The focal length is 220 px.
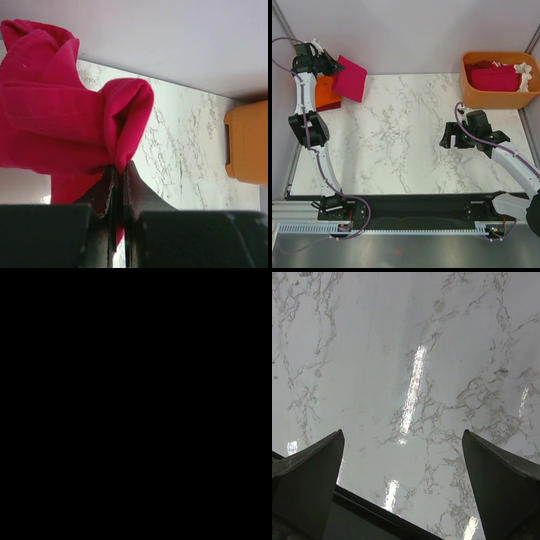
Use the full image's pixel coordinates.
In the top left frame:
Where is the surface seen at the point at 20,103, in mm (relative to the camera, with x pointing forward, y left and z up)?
(125, 67, 18)

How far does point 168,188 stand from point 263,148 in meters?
0.306

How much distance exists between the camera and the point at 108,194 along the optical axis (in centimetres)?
8.4

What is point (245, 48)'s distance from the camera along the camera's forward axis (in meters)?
0.367

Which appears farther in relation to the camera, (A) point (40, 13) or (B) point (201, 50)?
(B) point (201, 50)

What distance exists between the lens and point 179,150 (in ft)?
1.796

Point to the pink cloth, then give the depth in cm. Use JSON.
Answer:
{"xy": [53, 112], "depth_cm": 12.5}

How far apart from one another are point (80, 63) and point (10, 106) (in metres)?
0.267

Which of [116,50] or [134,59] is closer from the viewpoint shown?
[116,50]

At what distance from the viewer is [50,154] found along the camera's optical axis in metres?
0.133

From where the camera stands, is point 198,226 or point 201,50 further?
point 201,50

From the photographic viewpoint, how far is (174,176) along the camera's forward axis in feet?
1.735

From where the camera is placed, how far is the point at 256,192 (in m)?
0.876

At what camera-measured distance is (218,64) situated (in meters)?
0.438

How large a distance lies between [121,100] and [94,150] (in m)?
0.034

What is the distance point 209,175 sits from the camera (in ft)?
2.102

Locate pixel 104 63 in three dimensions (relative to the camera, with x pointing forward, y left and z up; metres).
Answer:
(0.407, 0.055, 0.132)

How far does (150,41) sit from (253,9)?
0.450ft
